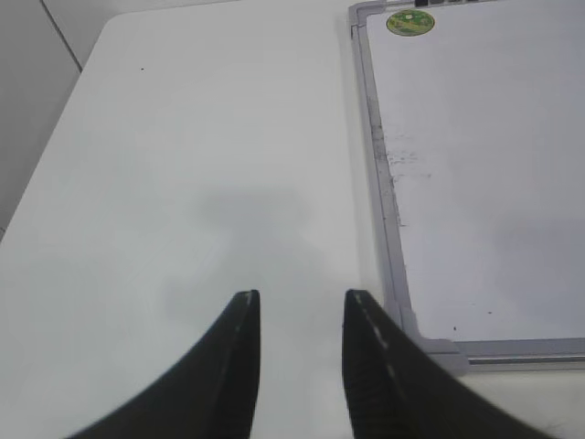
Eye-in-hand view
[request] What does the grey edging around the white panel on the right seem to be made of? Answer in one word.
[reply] Plastic
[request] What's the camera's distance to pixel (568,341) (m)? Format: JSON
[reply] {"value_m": 0.281}
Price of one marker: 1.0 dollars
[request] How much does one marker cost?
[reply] 1.0 dollars
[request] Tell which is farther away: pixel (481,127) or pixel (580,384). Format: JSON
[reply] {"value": "pixel (481,127)"}
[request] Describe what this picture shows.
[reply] Two dark gripper fingers point at a plain white surface, with a grey-edged white panel bearing a green oval mark on the right.
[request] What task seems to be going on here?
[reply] Unclear; the gripper isn't holding anything
